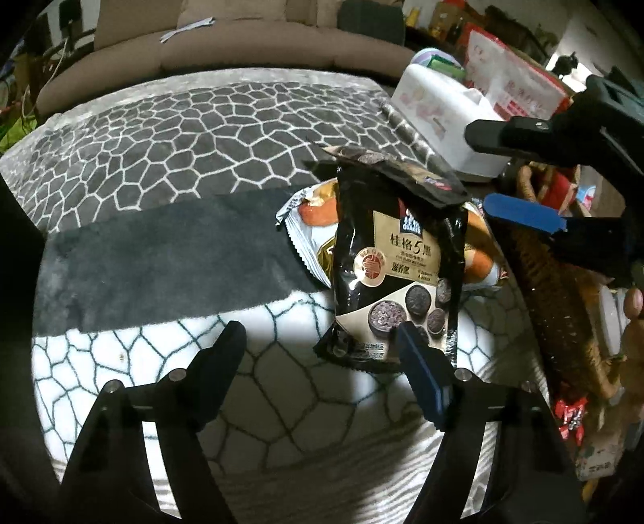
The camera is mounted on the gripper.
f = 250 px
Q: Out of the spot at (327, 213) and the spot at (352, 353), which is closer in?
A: The spot at (352, 353).
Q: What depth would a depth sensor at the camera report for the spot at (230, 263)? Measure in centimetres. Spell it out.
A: Fifteen centimetres.
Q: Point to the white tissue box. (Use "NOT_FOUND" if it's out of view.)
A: (446, 117)
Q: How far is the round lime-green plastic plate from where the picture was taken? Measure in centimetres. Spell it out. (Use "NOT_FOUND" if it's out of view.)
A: NOT_FOUND
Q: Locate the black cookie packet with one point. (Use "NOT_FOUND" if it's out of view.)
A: (398, 274)
